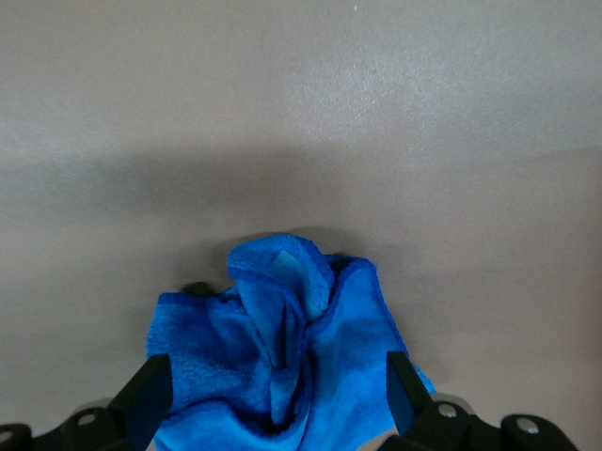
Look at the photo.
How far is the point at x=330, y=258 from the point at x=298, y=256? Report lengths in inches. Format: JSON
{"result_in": 1.0}

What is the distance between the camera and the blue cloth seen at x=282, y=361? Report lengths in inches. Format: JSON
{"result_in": 6.0}

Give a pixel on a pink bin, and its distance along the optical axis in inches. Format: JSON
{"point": null, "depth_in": null}

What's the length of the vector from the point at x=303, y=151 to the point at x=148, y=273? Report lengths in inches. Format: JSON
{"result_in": 3.8}

